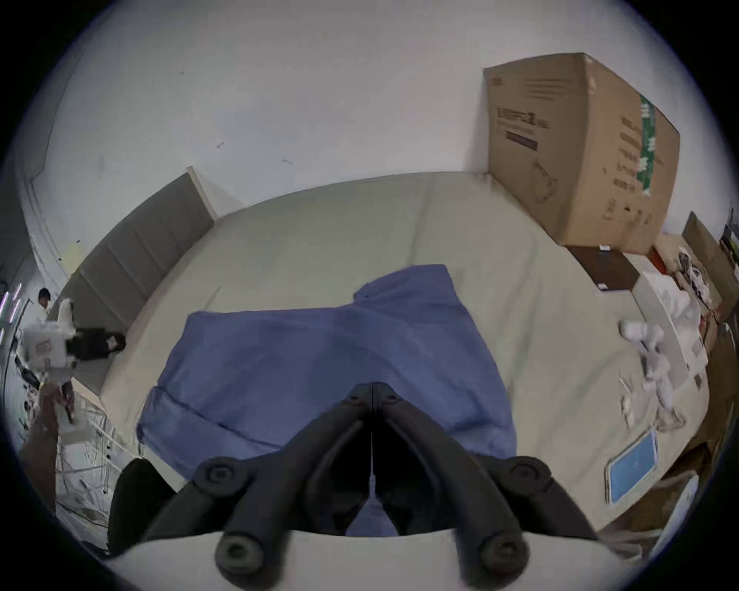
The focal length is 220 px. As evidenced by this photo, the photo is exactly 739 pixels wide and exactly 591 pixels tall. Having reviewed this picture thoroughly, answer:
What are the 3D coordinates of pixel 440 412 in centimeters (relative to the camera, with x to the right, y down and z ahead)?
(9.1, 14.8, 24.3)

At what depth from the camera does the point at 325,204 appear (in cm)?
77.3

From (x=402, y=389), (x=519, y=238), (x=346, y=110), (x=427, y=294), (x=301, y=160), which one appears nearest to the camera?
(x=402, y=389)

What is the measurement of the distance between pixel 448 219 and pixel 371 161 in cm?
55.0

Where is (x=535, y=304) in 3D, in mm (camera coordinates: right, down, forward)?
(307, 16, 327)

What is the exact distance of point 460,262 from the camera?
43.1 cm

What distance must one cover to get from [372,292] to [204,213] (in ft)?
4.034

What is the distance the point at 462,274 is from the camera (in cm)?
40.7

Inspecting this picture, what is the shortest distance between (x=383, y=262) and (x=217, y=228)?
1011mm

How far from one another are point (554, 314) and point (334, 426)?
16.54 inches

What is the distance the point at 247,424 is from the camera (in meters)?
0.265

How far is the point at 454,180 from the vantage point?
2.511 ft

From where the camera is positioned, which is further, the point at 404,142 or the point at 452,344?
the point at 404,142

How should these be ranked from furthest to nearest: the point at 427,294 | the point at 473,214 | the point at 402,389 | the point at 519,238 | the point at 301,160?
the point at 301,160 > the point at 473,214 > the point at 519,238 > the point at 427,294 > the point at 402,389

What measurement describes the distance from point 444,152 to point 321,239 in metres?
0.708

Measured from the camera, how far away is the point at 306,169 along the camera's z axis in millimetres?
904

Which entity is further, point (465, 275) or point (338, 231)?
point (338, 231)

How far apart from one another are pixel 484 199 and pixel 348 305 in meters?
0.586

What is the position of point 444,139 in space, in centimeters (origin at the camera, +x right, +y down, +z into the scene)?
(32.8, -68.3, 76.1)

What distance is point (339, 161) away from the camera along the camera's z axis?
0.872m

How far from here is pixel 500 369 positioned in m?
0.271

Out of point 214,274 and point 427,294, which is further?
point 214,274

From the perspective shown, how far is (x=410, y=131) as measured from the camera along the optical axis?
0.752 m
